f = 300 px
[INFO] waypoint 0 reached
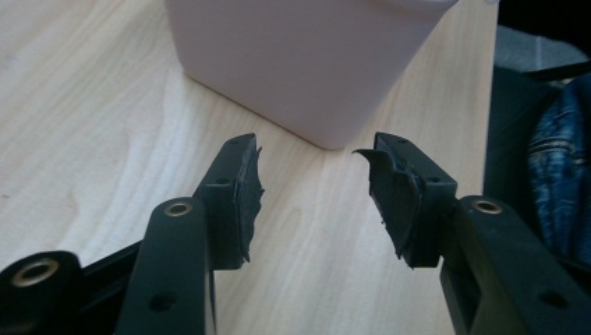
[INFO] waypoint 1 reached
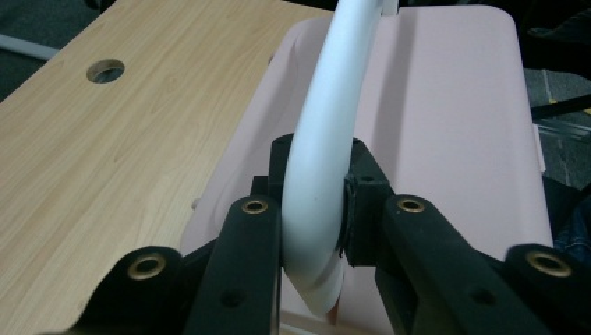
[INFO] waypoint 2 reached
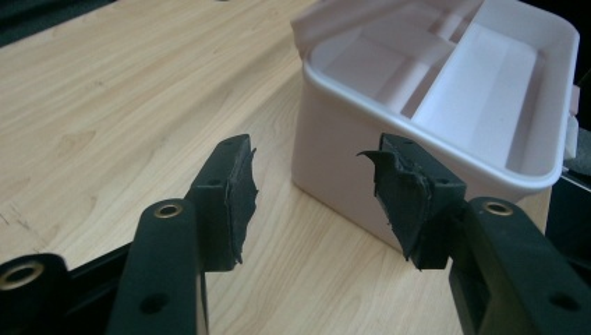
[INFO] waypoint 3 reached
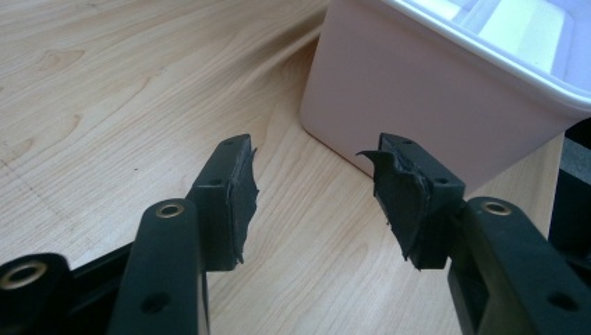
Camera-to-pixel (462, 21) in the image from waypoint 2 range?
Approx. 299 mm.
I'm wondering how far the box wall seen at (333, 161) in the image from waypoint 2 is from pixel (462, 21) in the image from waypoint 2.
Approx. 209 mm.
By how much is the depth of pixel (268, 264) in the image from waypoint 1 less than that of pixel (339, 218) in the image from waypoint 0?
138 mm.
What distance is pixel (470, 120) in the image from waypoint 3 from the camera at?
Approx. 169 mm.
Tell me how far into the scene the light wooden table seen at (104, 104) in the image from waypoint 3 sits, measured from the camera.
Approx. 237 mm.
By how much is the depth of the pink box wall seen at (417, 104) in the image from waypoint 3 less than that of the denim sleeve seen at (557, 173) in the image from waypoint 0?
115 mm.
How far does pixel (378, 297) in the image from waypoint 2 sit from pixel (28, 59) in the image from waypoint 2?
Approx. 442 mm.
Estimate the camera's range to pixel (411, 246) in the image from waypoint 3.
Approx. 86 mm.
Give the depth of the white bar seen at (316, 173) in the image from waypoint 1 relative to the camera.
Approx. 85 mm.
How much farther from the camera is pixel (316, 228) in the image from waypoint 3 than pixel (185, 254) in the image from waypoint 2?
156 mm.
